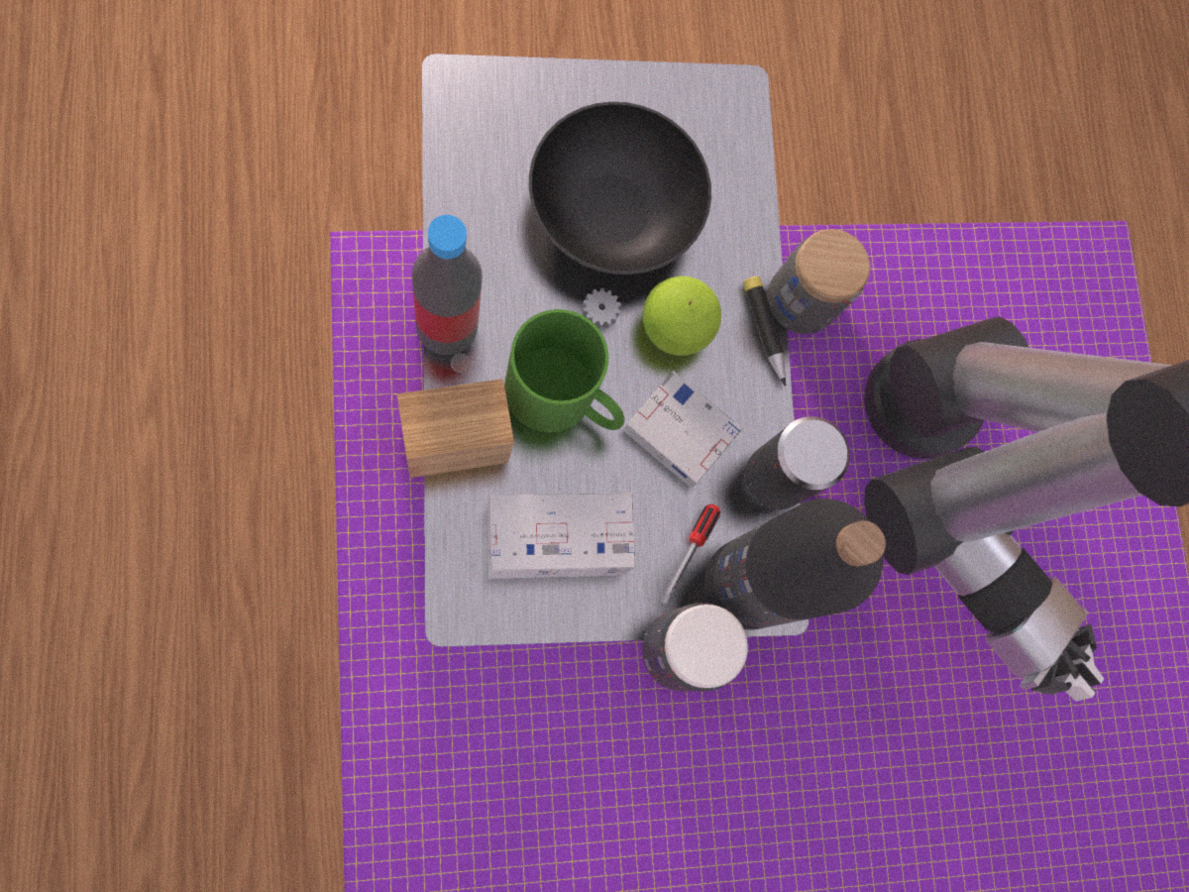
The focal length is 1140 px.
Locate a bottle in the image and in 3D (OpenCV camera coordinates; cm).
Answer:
(798,566), at (15.0, 8.9, 84.1)

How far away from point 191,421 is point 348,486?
100.3cm

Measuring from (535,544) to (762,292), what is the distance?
35.3 cm

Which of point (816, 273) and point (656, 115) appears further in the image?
point (656, 115)

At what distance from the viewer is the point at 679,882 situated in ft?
3.37

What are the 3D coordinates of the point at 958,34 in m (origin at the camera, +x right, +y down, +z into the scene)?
(0.739, -0.835, 2.311)

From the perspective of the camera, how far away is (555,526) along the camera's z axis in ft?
3.31

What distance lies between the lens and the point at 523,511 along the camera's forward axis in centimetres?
100.7

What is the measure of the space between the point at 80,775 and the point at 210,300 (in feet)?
2.67

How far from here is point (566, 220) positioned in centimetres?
114.0

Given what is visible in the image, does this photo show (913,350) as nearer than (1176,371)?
No

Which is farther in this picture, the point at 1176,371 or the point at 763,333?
the point at 763,333

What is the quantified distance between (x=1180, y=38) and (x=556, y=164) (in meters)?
1.86

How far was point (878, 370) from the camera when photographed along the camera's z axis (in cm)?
112.4

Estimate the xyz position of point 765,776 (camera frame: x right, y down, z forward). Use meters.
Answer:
(0.159, 0.307, 1.058)

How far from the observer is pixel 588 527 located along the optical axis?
1.01m

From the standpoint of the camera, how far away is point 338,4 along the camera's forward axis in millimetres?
2151

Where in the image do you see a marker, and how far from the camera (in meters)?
(765,324), 1.133 meters

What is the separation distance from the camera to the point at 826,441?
1.00 metres
